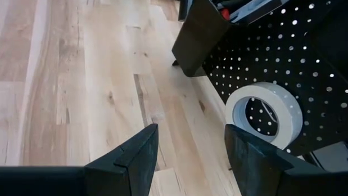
Where along the depth axis is the tape roll located at (264, 114), counting from the camera? Answer in a sentence.
=> Its depth is about 31 cm.
Find the distance between pixel (250, 17) and the camera. Tell me briefly.
=> Approximately 28 cm.
distance camera pixel (233, 140)
Answer in a sentence.
=> The camera is 9 cm from pixel (233, 140).
Which of pixel (146, 42) and pixel (84, 153) is the camera farther from? Answer in a sentence.
=> The farther one is pixel (146, 42).
What distance separates pixel (126, 163) from the camera? Tell me briefly.
=> Estimated at 6 cm.
pixel (84, 111) vs pixel (31, 143), which is further away
Answer in a sentence.
=> Pixel (84, 111) is deeper.
What is the distance between the tape roll located at (264, 114) and pixel (146, 42), measured point to point? Answer in a sentence.
=> They're about 31 cm apart.
